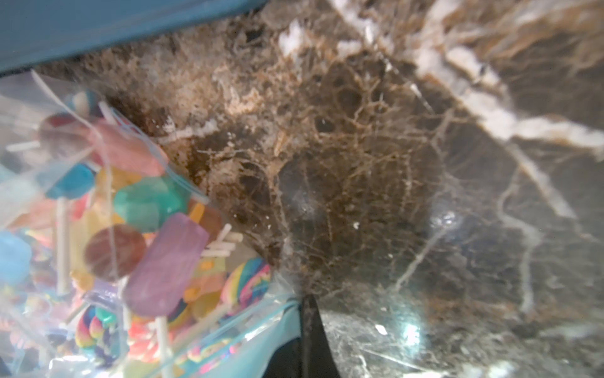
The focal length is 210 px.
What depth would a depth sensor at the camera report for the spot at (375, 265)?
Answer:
3.3 in
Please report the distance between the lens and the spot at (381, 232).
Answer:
3.1 in
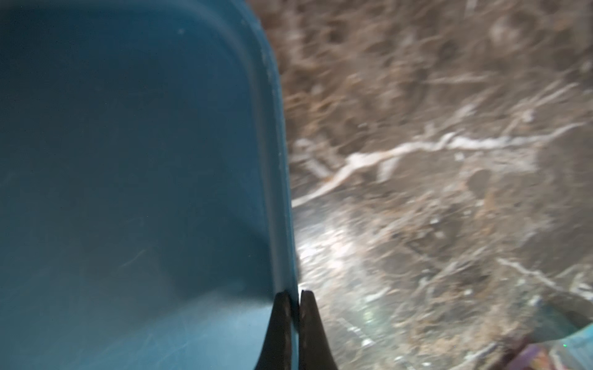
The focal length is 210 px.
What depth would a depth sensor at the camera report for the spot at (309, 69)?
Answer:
3.1 in
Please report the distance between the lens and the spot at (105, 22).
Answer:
2.4 in
